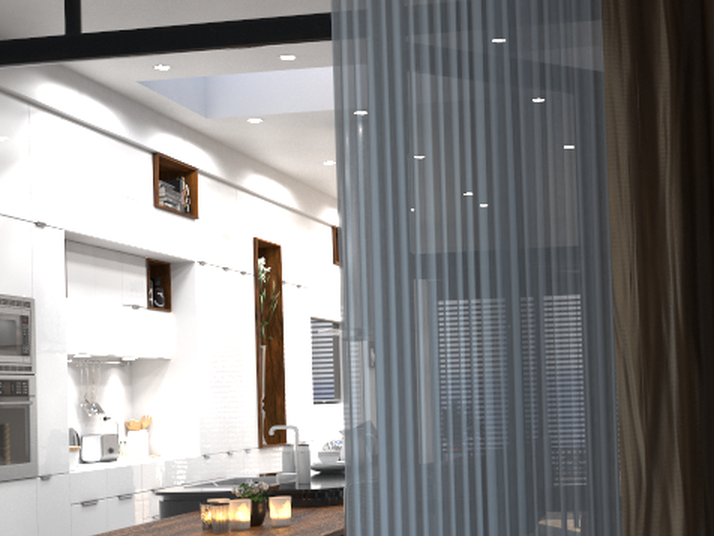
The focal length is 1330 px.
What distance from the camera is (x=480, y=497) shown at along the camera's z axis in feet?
8.02

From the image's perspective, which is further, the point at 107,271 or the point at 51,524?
the point at 107,271

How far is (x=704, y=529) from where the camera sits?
226cm

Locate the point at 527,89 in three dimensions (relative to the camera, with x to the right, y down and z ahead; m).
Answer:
(0.32, -0.34, 2.51)

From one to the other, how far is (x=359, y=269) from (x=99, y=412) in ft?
23.4

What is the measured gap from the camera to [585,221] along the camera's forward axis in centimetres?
244

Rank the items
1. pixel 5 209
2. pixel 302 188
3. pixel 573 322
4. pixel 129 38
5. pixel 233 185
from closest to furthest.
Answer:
pixel 573 322, pixel 129 38, pixel 5 209, pixel 233 185, pixel 302 188

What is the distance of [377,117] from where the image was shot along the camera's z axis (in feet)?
8.48

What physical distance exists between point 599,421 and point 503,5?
80cm

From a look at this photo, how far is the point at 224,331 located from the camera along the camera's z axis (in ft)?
34.5

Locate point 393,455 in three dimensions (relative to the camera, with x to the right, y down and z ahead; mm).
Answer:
(69, 353, 2494)

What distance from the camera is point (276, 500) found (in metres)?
5.72

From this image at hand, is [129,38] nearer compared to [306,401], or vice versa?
[129,38]

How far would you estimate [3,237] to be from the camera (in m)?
7.48

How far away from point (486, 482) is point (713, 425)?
1.46 feet

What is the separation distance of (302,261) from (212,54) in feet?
15.6

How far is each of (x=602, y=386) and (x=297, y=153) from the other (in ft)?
28.8

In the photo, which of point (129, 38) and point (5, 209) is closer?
point (129, 38)

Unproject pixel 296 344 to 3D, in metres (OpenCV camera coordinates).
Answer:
(-0.55, 0.70, 12.19)

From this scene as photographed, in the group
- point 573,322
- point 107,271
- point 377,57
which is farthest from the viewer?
point 107,271

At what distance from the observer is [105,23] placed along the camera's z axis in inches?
120

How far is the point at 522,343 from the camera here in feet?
8.12

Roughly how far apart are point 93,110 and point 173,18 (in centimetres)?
565
